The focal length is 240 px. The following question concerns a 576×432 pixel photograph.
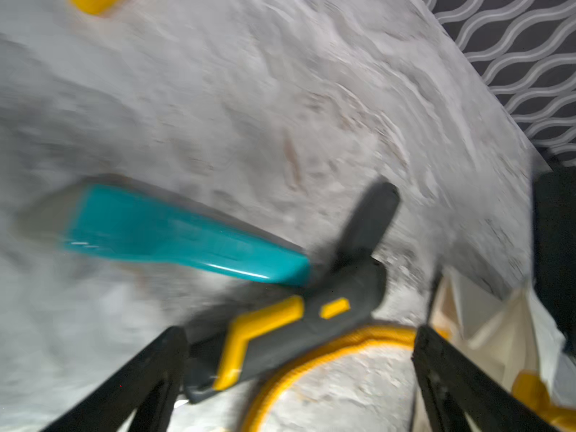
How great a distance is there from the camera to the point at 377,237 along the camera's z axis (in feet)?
0.682

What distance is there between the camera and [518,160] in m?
0.394

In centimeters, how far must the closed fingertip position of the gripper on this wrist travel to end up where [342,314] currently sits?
7.2

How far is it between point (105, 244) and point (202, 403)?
0.103m

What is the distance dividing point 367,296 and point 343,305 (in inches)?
0.82

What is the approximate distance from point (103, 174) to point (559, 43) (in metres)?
0.545

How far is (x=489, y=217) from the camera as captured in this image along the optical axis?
0.328 meters

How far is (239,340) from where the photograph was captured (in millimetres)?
139

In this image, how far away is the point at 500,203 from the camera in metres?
0.348

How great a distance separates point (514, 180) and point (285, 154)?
425 mm

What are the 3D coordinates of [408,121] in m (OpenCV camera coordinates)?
(0.137, -0.101, 0.263)

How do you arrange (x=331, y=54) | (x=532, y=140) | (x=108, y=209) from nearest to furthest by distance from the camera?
(x=108, y=209) → (x=331, y=54) → (x=532, y=140)

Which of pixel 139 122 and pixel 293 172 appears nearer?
pixel 139 122

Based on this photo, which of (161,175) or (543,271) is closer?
(161,175)

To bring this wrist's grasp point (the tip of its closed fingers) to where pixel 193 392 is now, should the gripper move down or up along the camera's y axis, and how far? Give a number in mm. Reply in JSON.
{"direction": "down", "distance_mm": 41}

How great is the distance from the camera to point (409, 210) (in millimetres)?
251

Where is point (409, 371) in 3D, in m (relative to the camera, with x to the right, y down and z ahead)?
(0.117, 0.139, 0.230)

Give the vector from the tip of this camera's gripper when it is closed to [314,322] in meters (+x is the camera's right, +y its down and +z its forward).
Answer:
(0.011, 0.016, 0.057)

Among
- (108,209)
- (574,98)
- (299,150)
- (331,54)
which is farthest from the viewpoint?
(574,98)

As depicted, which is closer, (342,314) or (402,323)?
(342,314)

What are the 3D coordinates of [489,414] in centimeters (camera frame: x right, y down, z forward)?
(5.2, 4.8, 6.1)

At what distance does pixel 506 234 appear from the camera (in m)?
0.347

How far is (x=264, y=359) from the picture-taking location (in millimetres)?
143

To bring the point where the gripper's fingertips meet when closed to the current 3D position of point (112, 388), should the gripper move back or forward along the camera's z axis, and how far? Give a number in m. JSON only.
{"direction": "back", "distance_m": 0.028}

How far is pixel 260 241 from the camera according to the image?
16.4cm

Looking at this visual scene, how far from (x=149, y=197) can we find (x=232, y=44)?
11.9cm

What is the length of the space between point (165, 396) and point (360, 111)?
0.239 m
